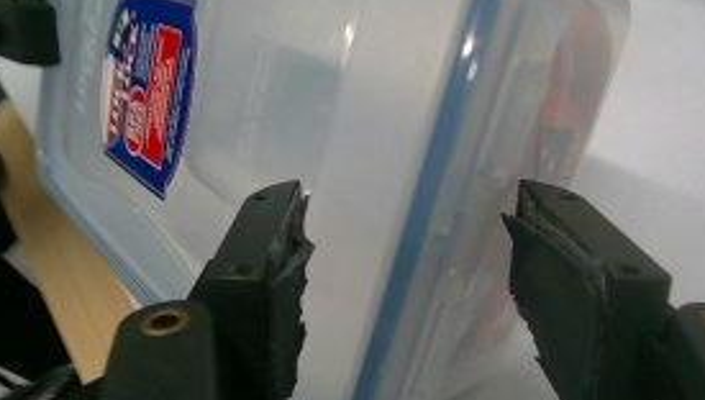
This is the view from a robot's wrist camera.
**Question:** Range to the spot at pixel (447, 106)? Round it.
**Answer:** 0.09 m or so.

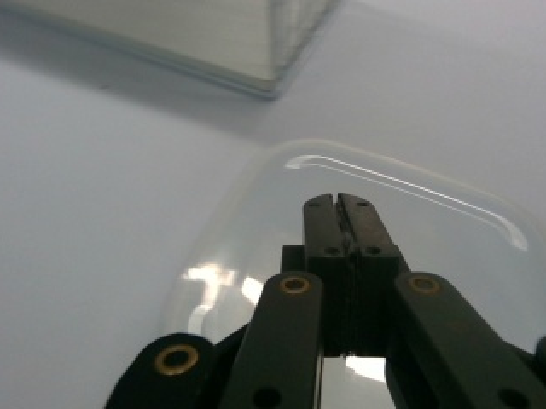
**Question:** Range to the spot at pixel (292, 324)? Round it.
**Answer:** 0.06 m or so.

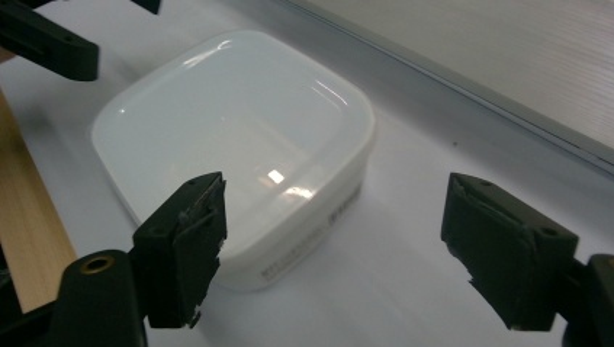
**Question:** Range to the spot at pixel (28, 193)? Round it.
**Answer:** 0.25 m or so.

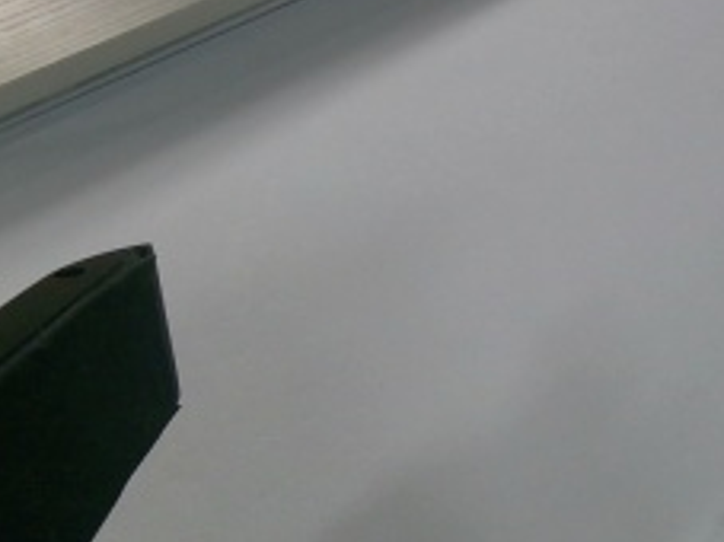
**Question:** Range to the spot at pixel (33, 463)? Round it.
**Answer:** 0.07 m or so.

